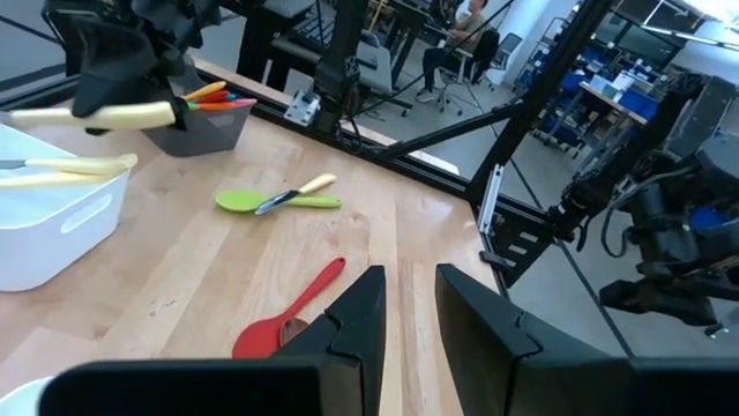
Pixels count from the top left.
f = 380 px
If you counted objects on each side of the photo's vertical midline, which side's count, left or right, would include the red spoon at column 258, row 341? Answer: left
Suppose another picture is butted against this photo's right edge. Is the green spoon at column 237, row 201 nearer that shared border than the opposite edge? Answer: no
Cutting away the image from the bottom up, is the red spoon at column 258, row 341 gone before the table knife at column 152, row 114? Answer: yes
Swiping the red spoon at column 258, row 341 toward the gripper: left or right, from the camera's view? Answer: right
